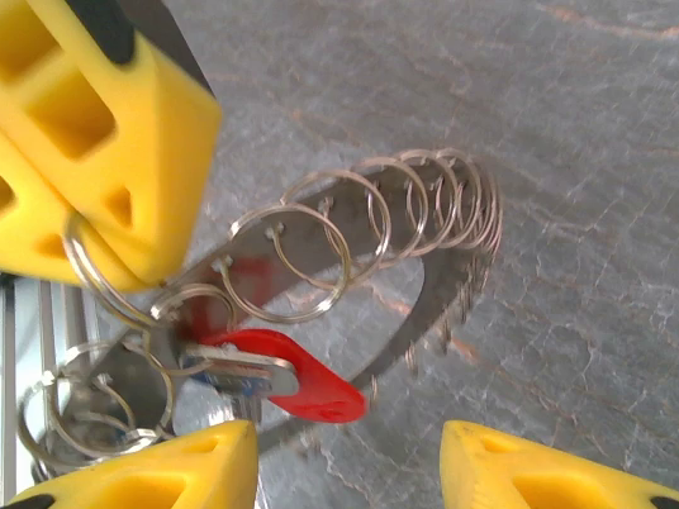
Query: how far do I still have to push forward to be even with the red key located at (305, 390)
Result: around 2.2 centimeters
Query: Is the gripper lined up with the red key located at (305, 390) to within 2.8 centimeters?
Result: yes
